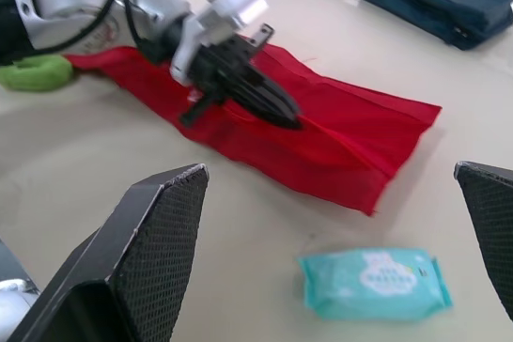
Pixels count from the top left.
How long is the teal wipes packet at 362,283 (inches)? 3.7 in
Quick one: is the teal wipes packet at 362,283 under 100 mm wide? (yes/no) Yes
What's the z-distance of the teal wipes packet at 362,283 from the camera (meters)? 0.236 m
